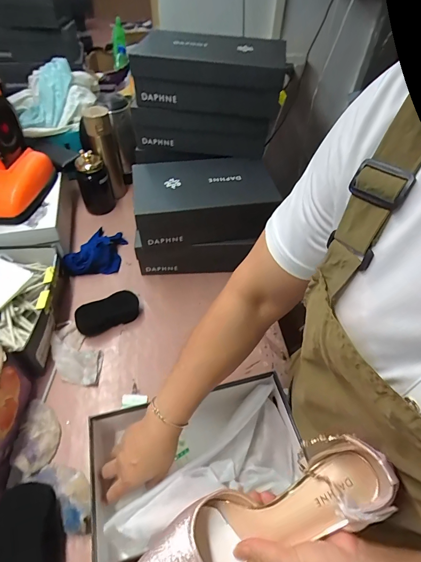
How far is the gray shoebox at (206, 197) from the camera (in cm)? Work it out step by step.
Edge pixels: (134, 207), (280, 195)
Real size ≈ 32.4 cm
Size in pixels = √((280 − 134)² + (207 − 195)²) = 146 px
Focal length ≈ 330 px
Distance from the camera = focal length × real size / size in pixels = 330 × 32.4 / 146 = 73.2 cm
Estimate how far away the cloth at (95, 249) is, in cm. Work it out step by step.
Edge pixels: (63, 258), (121, 258)
Real size ≈ 14.0 cm
Size in pixels = 121 − 63 = 58 px
Distance from the camera = focal length × real size / size in pixels = 330 × 14.0 / 58 = 79.7 cm
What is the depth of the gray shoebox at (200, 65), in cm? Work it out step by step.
Edge pixels: (130, 68), (284, 80)
Real size ≈ 33.0 cm
Size in pixels = √((284 − 130)² + (80 − 68)²) = 154 px
Distance from the camera = focal length × real size / size in pixels = 330 × 33.0 / 154 = 70.7 cm
